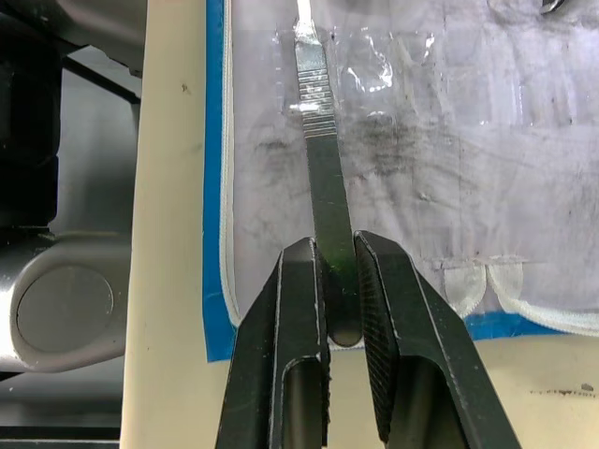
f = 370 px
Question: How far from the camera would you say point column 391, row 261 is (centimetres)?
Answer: 7.8cm

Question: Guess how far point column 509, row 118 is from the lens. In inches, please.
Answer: 5.5in

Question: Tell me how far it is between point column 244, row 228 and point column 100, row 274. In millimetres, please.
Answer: 180mm

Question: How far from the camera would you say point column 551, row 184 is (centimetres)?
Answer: 13.8cm

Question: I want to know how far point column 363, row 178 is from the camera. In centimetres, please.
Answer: 13.1cm

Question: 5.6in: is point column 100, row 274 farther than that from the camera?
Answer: yes

